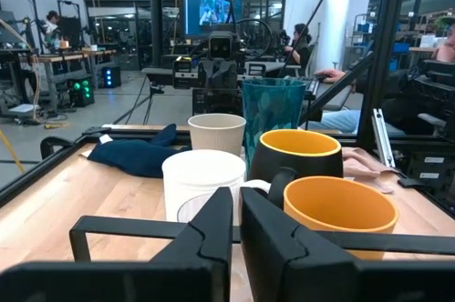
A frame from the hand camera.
Q1. The white mug at (x=201, y=170) sideways from the fingers: how far? Measure in m.
A1. left 0.018 m

Q2. How far is the dark mug at (x=298, y=154) from my fingertips? Measure in m.
A2. roughly 0.203 m

Q3. Guess how far the cup at (x=215, y=135) is from the lens. Measure in m.
A3. roughly 0.389 m

Q4. How deep is the white mug at (x=201, y=170) relative to the fingertips, in the gripper's pointing direction? Measure in m.
A4. roughly 0.182 m

Q5. How much left-right adjustment before the fingers are lined up with the cup at (x=215, y=135)? Measure in m.
A5. left 0.002 m

